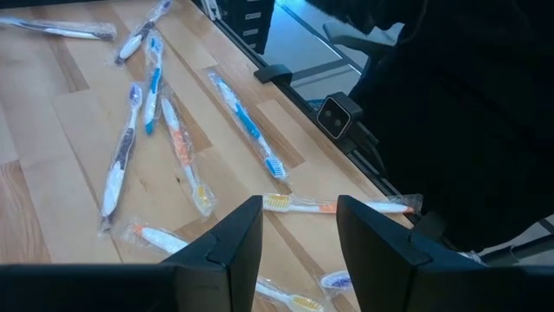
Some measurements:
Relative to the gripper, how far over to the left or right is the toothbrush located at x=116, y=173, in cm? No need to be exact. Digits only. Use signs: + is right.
-17
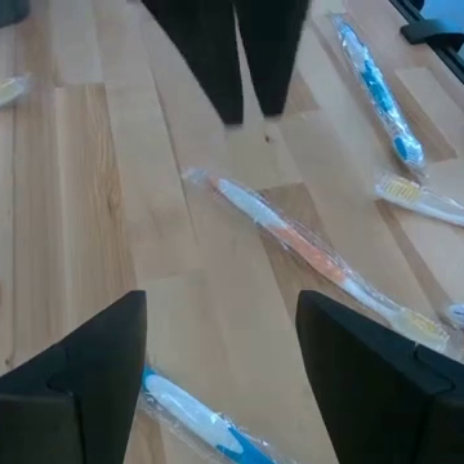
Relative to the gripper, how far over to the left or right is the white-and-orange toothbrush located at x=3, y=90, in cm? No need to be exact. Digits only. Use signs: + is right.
-17
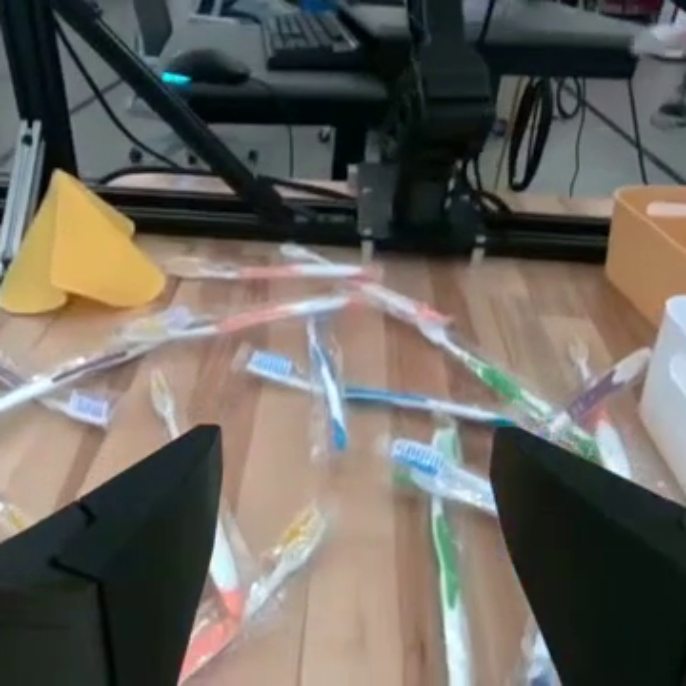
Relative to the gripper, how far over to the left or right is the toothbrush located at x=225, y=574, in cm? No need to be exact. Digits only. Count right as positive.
-5
